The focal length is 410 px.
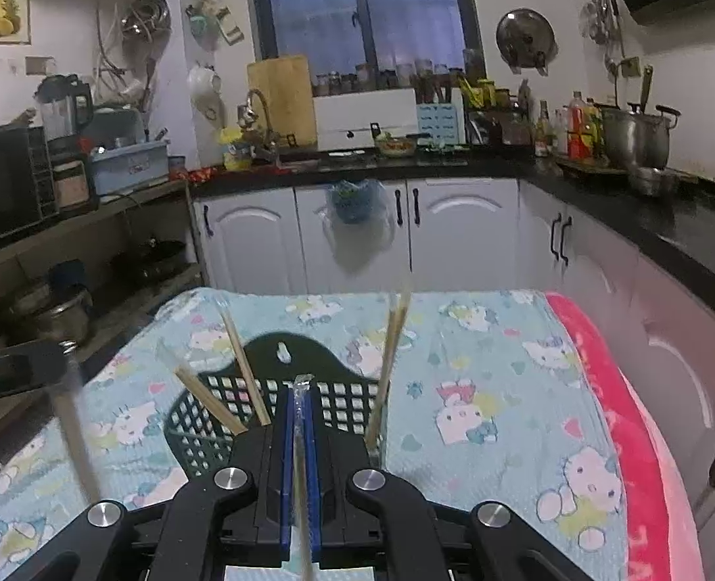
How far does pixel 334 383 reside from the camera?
33.0cm

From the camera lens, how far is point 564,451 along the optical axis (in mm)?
361

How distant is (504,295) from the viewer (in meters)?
0.72

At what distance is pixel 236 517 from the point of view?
0.07 m

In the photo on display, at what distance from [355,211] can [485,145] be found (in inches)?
30.10

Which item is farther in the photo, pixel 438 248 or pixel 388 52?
pixel 388 52

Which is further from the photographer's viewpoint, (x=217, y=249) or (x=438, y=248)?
(x=217, y=249)

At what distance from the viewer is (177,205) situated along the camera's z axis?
1.48 m

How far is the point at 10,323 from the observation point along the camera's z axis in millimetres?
805

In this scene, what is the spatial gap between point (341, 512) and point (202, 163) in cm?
192.2

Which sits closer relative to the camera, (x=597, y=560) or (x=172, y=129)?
(x=597, y=560)

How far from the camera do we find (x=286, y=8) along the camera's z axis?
1763mm

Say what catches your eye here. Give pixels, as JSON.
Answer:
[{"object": "chopstick", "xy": [304, 557]}, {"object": "black counter", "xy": [662, 209]}, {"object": "dark green mesh utensil basket", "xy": [229, 413]}]

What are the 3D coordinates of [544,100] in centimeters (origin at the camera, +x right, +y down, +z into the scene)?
(90.3, -87.2, 159.4)

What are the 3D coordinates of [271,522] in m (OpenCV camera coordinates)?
(-0.015, 0.044, 0.067)

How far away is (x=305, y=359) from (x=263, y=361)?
37 millimetres

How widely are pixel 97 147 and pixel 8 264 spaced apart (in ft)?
1.63

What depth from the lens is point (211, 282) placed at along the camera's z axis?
1.62 meters
